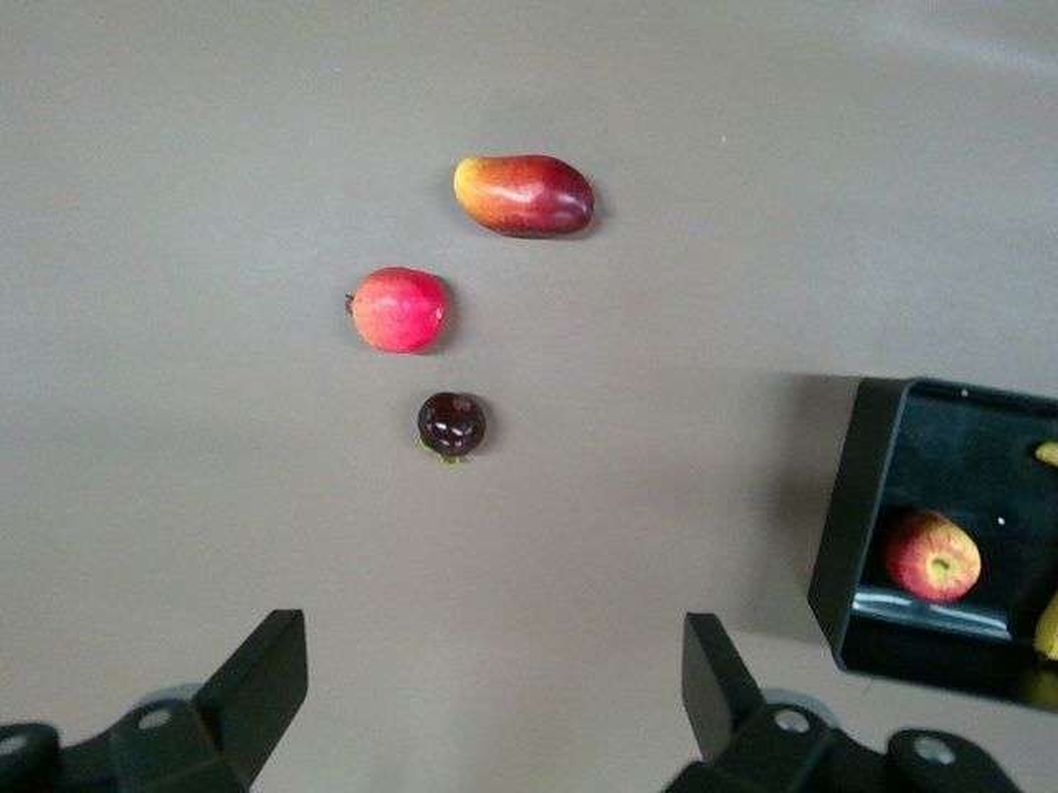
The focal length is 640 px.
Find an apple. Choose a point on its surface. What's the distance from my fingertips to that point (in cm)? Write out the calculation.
Where the fingertips would meet: at (494, 645), depth ≈ 16.4 cm
Apple: at (931, 554), depth ≈ 52.3 cm
Forward = object depth - fingertip depth = 52.3 - 16.4 = 35.9 cm
Right of the fingertips ≈ 33.7 cm
Down from the fingertips ≈ 6.2 cm
Distance = √(forward² + right² + down²) = √(35.9² + 33.7² + 6.2²) = 49.6 cm
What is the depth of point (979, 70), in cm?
53.0
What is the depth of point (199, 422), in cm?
63.9
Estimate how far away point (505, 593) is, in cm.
63.4
